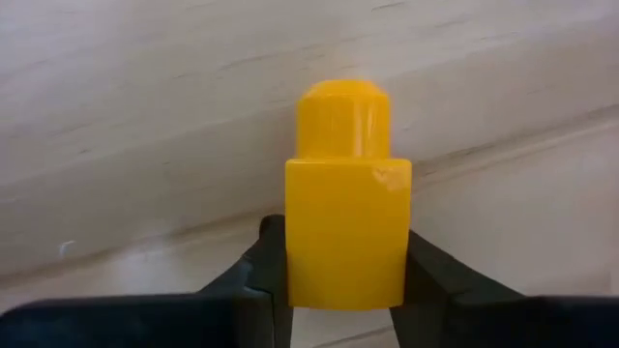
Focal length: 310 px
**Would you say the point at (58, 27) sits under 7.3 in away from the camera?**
Yes.

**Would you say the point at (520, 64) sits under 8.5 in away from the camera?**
Yes.

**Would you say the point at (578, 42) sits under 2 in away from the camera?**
No.

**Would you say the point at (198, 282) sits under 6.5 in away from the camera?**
Yes.

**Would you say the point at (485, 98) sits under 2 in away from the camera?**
No.

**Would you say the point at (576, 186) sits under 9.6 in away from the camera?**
Yes.

